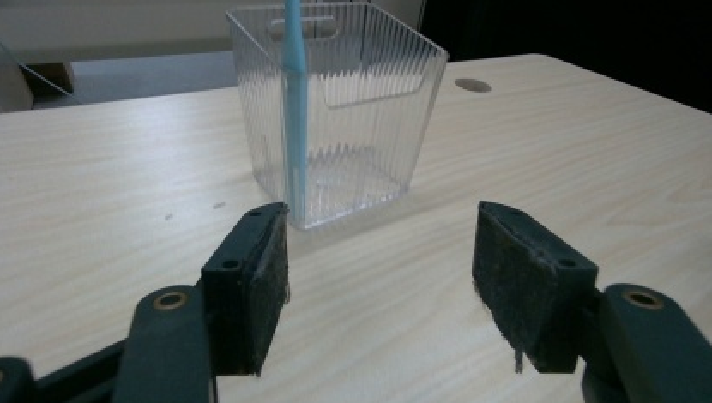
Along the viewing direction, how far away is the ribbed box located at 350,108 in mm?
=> Somewhere near 204 millimetres.
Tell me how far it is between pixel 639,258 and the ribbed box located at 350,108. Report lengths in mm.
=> About 223 millimetres apart.
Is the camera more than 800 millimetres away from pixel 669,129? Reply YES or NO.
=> NO.
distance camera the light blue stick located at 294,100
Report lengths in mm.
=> Around 184 millimetres.
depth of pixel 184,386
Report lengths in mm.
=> Roughly 49 millimetres.
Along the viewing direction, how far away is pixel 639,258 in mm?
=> Pixel 639,258 sits about 255 millimetres away.
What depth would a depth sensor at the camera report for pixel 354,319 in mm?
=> Close to 194 millimetres.
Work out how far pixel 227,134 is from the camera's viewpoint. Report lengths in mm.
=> About 330 millimetres.
